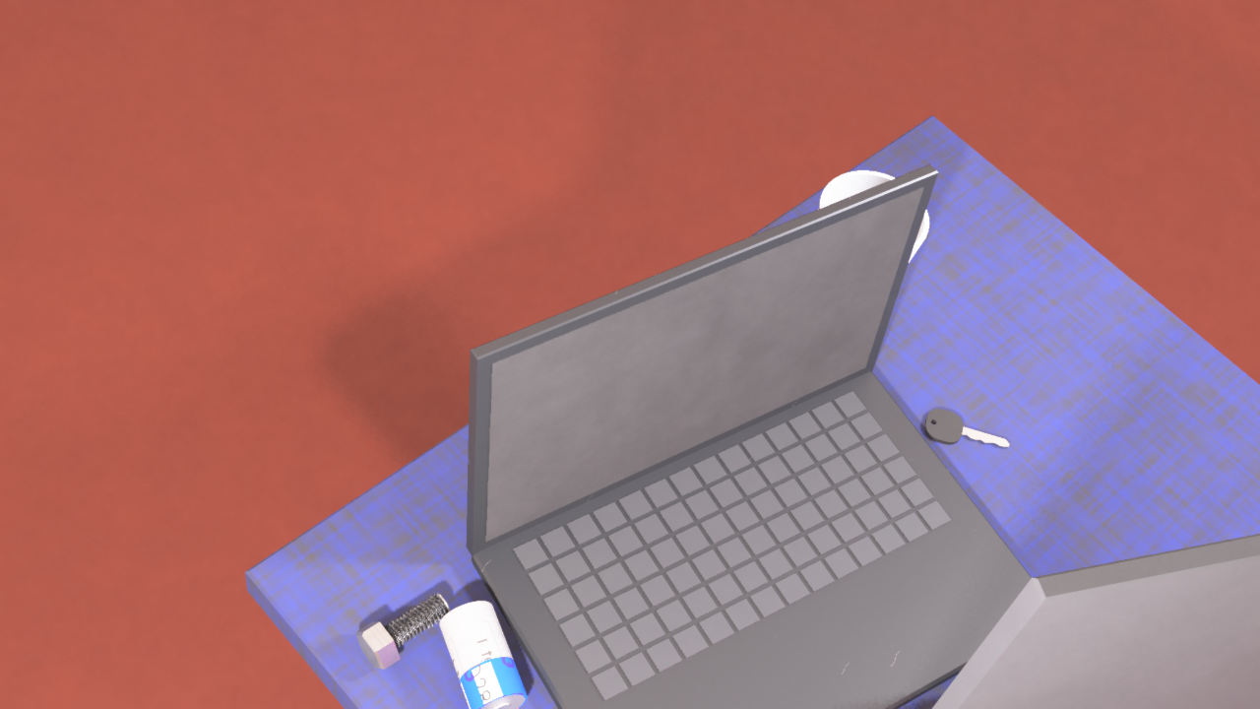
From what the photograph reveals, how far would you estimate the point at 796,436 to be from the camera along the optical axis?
41.17 inches

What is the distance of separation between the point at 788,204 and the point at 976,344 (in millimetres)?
928

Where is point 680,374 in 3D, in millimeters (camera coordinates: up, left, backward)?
(-12, -30, -944)

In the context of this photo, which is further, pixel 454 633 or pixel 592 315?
pixel 454 633

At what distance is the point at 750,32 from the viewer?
2207 mm

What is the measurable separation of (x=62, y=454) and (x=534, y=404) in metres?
0.98

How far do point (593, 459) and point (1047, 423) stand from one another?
1.116ft

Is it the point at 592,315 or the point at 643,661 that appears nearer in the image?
the point at 592,315

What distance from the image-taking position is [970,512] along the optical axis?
3.382 feet

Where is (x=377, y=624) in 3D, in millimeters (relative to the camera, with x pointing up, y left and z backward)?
(-156, 146, -915)

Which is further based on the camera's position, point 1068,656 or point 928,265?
point 928,265

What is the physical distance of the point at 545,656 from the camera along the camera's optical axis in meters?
0.93

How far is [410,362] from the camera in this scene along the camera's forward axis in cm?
181.6

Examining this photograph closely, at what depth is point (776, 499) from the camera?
3.329 feet

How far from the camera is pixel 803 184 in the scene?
205.8cm

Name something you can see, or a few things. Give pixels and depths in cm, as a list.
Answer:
- bolt (400,631): 92.1 cm
- battery (482,658): 90.4 cm

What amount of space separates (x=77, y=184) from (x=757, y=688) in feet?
4.17

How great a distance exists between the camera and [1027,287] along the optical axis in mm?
1164
